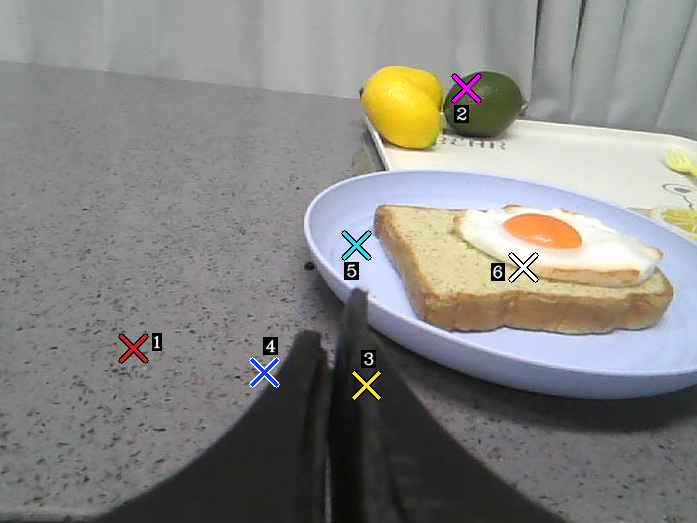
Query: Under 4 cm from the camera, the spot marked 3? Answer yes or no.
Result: No
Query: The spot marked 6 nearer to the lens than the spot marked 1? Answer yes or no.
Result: No
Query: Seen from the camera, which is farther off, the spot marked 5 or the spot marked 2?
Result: The spot marked 2
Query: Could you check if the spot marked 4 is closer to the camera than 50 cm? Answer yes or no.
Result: Yes
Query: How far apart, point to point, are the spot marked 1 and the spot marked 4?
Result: 5.5 cm
